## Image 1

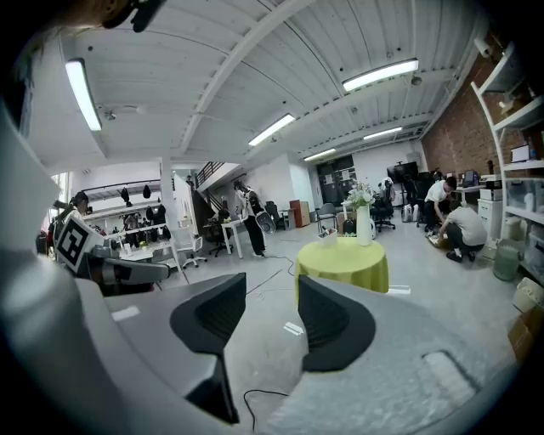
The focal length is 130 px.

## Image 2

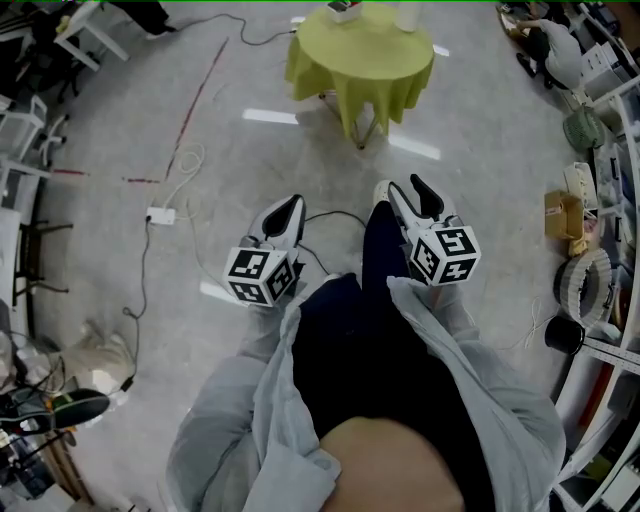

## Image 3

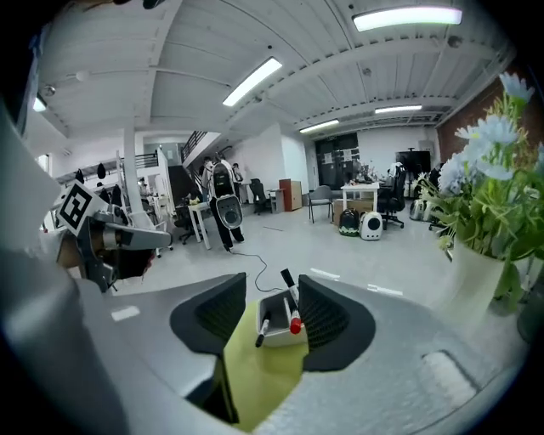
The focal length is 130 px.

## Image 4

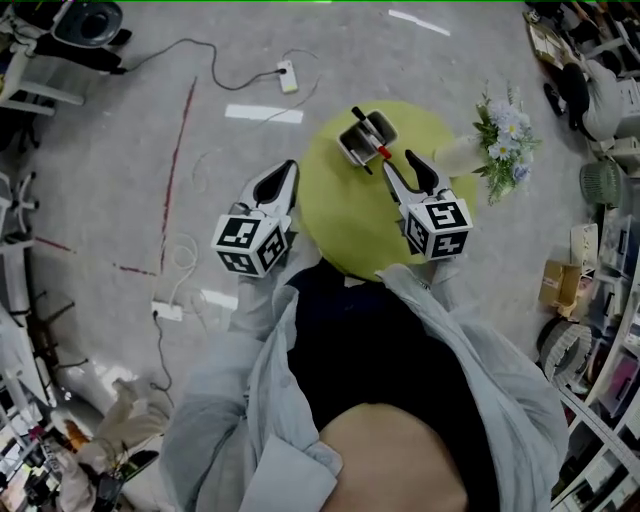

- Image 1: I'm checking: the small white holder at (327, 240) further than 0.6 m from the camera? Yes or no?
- Yes
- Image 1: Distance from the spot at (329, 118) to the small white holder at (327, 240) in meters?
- roughly 3.34 m
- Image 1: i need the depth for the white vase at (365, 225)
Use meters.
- Maybe 0.64 m.
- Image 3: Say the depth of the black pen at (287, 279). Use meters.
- About 0.25 m from the camera.
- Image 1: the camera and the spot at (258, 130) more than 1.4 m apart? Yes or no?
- Yes
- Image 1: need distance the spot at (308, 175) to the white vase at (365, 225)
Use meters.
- 5.05 m
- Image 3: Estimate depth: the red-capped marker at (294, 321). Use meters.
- Close to 0.14 m.
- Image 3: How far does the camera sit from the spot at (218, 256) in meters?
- Maybe 1.79 m.
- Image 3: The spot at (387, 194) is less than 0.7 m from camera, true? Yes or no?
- No
